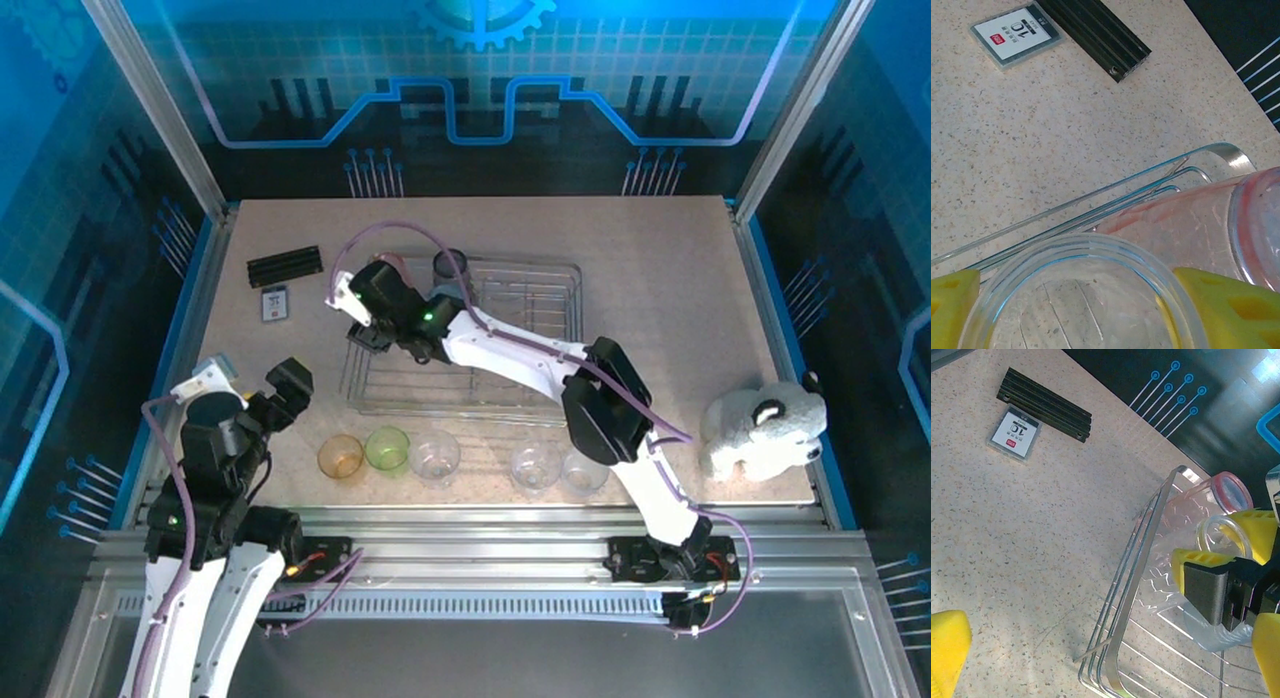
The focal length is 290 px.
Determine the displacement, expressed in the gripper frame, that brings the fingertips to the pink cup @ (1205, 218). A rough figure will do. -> Right: 0.06 m, up: 0.00 m and forward: 0.04 m.
